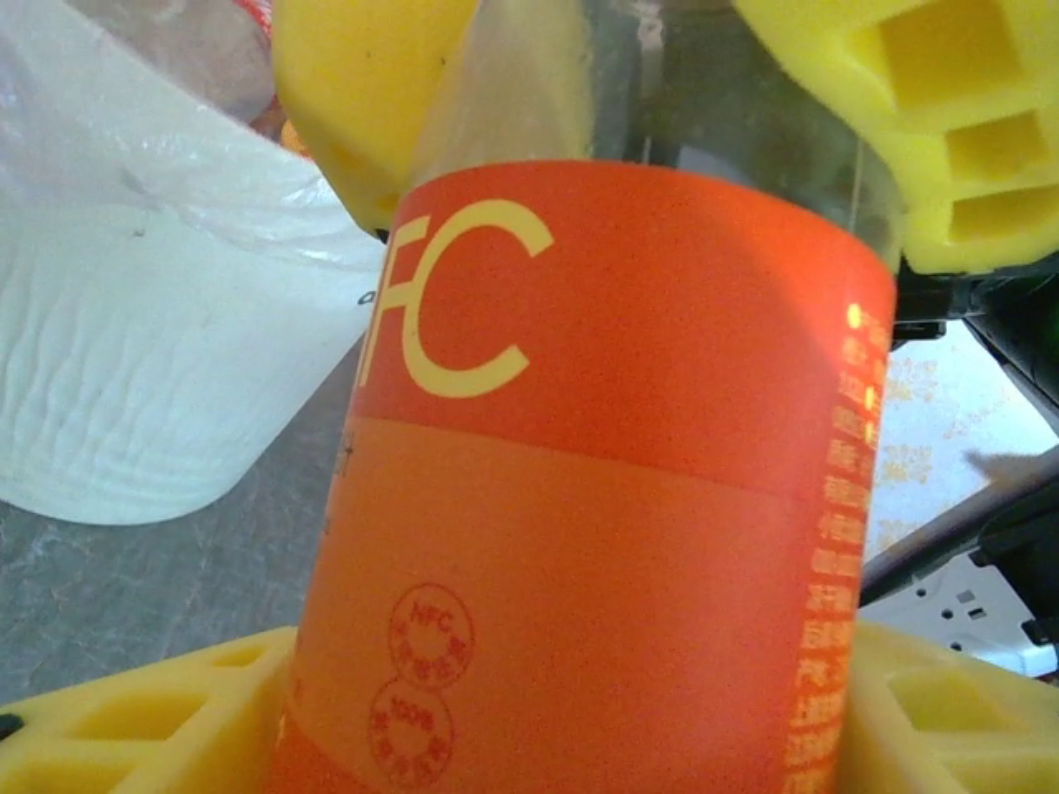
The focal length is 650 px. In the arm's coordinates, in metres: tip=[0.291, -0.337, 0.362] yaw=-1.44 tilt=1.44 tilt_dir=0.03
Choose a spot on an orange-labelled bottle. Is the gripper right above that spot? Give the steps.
Orange-labelled bottle: pixel (596, 497)
Where the gripper would land: (529, 639)
Error right in the picture: about -0.022 m (measured parallel to the ground, though from here the point appears right of the landing spot)
Error up in the picture: about -0.017 m (measured parallel to the ground, though from here the point appears above the landing spot)
Picture right, in the arm's axes = (cos(yaw), sin(yaw)) = (cos(-1.44), sin(-1.44)) = (0.130, -0.991)
Picture up, in the arm's axes = (-sin(yaw), cos(yaw)) = (0.991, 0.130)
Move = error right * picture right + error up * picture up = -0.022 * (0.130, -0.991) + (-0.017) * (0.991, 0.130) = (-0.020, 0.020) m
New position = tip + move = (0.291, -0.337) + (-0.020, 0.020) = (0.271, -0.317) m
Distance to move = sqrt((-0.020)^2 + 0.020^2) = 0.028 m
Lined up (within 0.02 m)? 0.028 >= 0.02, so no
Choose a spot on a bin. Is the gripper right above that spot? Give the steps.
Bin: pixel (151, 363)
Where the gripper would land: (529, 639)
Error right in the picture: about -0.093 m
Error up in the picture: about 0.192 m
Picture right, in the arm's axes = (cos(yaw), sin(yaw)) = (cos(-1.44), sin(-1.44)) = (0.130, -0.991)
Picture up, in the arm's axes = (-sin(yaw), cos(yaw)) = (0.991, 0.130)
Move = error right * picture right + error up * picture up = -0.093 * (0.130, -0.991) + 0.192 * (0.991, 0.130) = (0.178, 0.117) m
New position = tip + move = (0.291, -0.337) + (0.178, 0.117) = (0.469, -0.220) m
Distance to move = sqrt(0.178^2 + 0.117^2) = 0.213 m
Lined up (within 0.02 m)? 0.213 >= 0.02, so no
